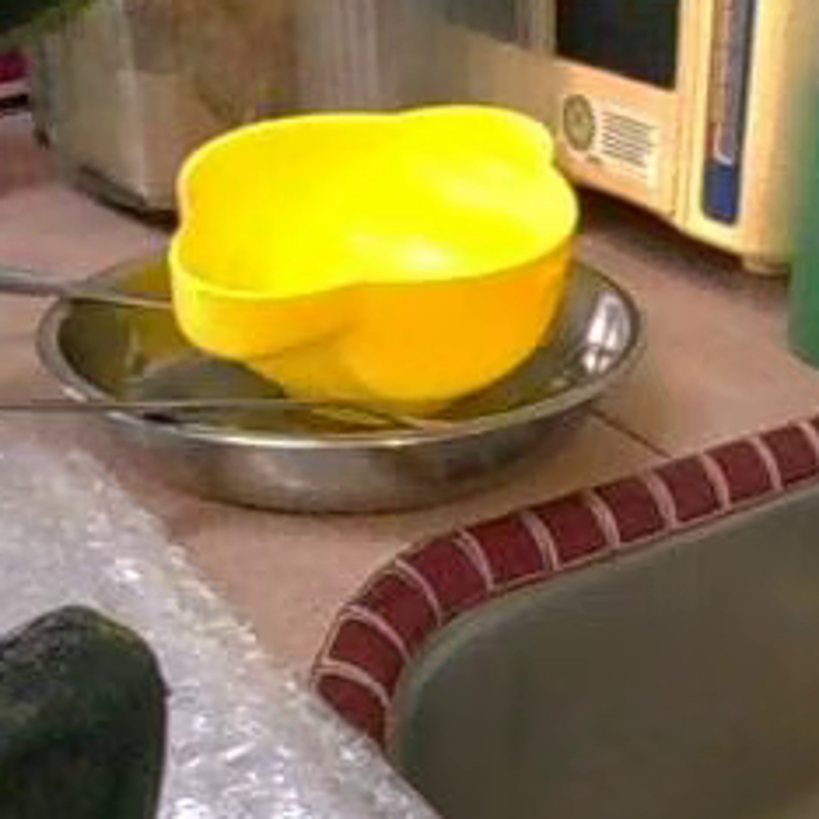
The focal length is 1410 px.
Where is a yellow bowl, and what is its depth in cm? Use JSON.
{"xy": [313, 208], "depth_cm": 40.6}
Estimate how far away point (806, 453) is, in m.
0.397
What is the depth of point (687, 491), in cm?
37.6
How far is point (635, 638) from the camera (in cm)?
37.6
